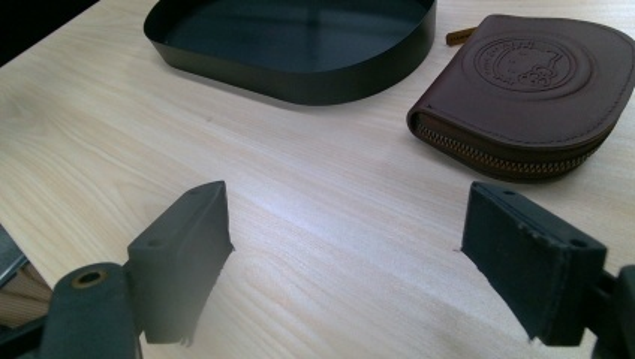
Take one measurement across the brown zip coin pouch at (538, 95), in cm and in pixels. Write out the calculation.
Physical size ~ 8.7 cm
Endpoints: (458, 51), (607, 133)
Size in the image = sqrt((607 - 458)**2 + (133 - 51)**2) = 170 px
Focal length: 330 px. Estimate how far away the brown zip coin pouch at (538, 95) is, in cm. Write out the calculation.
Depth = focal length * physical size / size in the image = 330 * 8.7 / 170 = 16.9 cm
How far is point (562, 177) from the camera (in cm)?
16.0
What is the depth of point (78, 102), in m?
0.324
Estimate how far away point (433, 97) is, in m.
0.175
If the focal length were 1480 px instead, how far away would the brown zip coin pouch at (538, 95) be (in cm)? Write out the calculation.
Depth = focal length * physical size / size in the image = 1480 * 8.7 / 170 = 75.7 cm
